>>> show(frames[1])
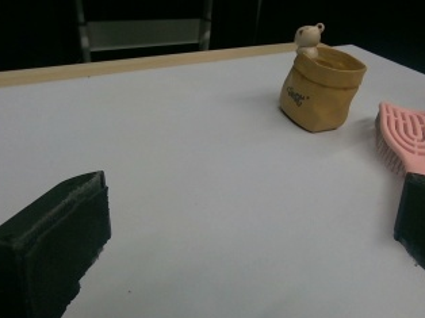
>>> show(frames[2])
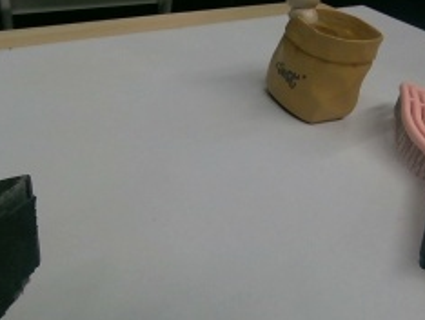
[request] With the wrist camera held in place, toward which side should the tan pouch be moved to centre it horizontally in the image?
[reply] Left
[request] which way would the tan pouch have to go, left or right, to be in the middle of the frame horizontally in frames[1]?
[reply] Left
